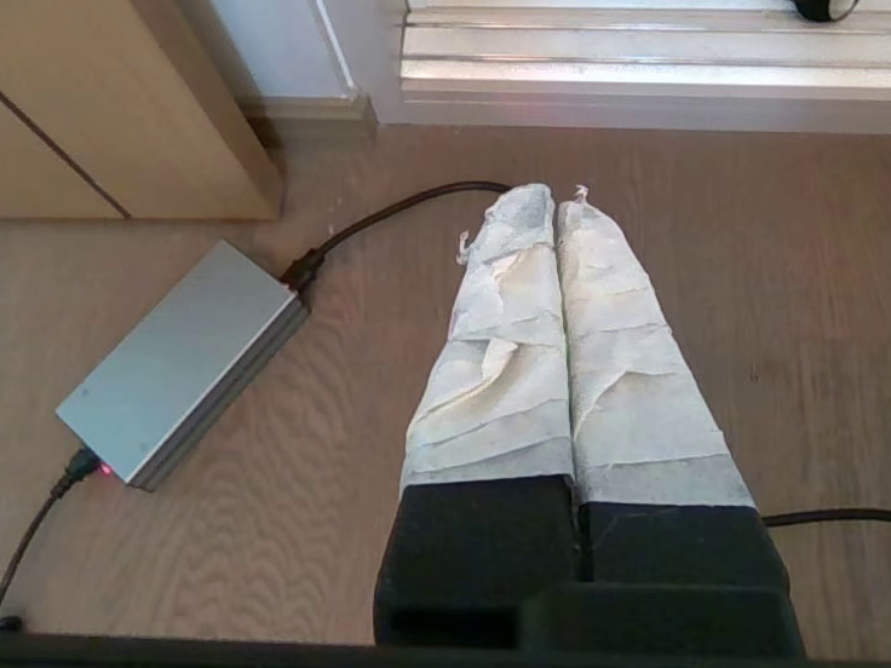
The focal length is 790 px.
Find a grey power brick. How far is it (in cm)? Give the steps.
Position in the image: (185, 367)
Opposite edges: (97, 458), (266, 272)
Size in pixels = sqrt((266 - 97)^2 + (458 - 272)^2) = 251 px
Real size ≈ 21.8 cm
Distance = focal length * real size / size in pixels = 790 * 21.8 / 251 = 68.6 cm
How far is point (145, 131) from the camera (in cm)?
65.8
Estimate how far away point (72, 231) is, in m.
0.852
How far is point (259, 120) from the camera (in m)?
0.833
